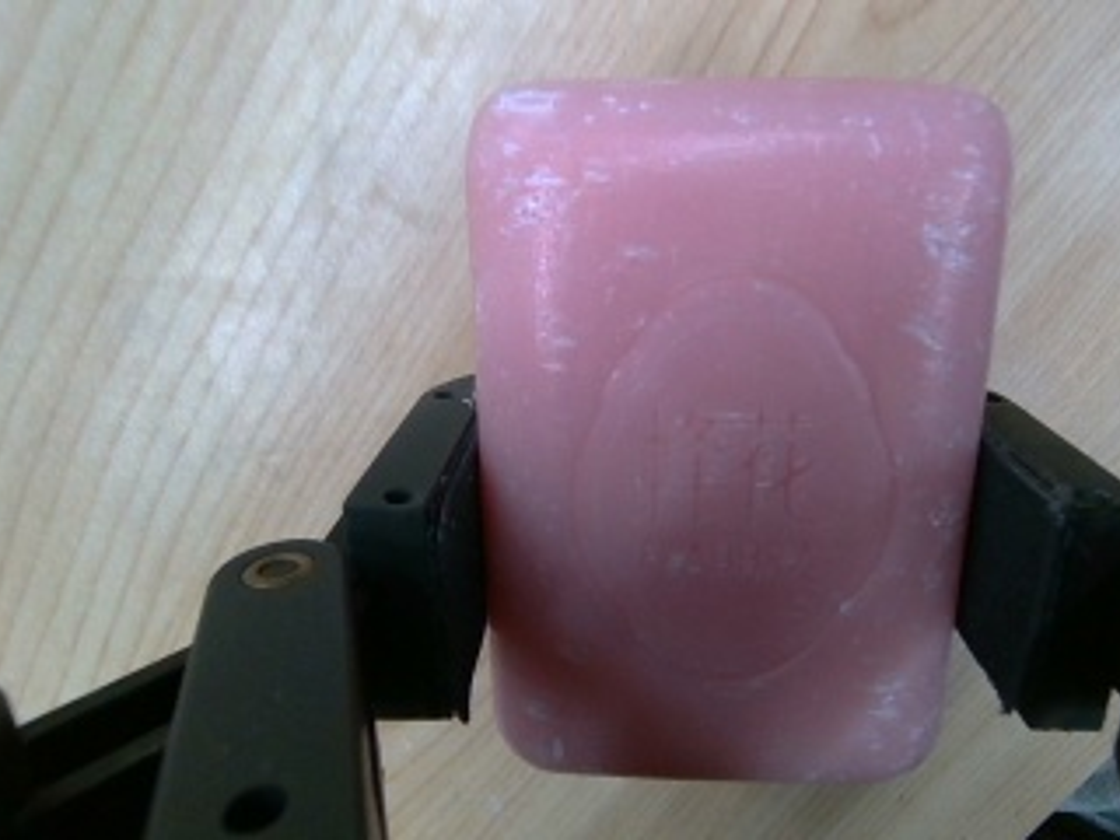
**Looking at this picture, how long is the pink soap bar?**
6.7 cm or so.

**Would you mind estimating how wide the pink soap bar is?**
Somewhere near 4.7 cm.

